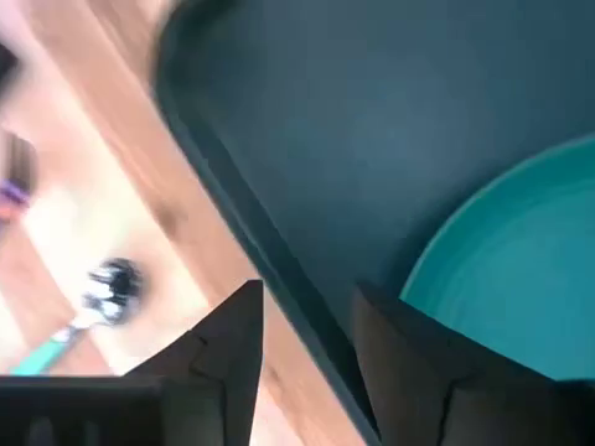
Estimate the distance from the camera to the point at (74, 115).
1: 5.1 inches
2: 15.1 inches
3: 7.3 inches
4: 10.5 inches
4
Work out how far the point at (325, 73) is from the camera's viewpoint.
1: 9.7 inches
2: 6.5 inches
1
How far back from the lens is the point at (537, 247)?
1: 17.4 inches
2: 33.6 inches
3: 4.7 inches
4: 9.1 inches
4
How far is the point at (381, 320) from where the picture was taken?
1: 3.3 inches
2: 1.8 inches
1
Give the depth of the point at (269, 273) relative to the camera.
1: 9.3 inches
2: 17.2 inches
1
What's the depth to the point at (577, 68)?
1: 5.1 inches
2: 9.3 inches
2
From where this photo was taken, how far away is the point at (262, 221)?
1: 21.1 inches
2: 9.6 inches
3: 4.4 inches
2
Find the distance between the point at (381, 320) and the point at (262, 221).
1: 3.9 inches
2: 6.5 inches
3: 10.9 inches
2
